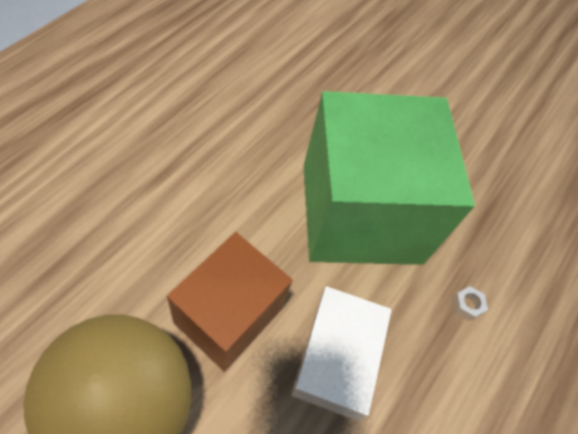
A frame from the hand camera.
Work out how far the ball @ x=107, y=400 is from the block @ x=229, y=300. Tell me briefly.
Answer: Straight line: 0.058 meters.
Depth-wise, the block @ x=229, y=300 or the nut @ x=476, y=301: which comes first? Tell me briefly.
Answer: The block sits closer.
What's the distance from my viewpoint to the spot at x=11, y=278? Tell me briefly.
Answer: 0.221 meters from the camera.
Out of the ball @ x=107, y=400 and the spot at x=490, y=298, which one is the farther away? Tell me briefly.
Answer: The spot at x=490, y=298, I'd say.
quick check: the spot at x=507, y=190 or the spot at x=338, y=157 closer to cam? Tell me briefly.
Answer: The spot at x=338, y=157 is nearer.
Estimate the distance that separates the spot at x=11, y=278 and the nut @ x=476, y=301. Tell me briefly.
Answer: That's roughly 0.216 meters.
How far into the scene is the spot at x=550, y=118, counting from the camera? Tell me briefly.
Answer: I'd say 0.312 meters.
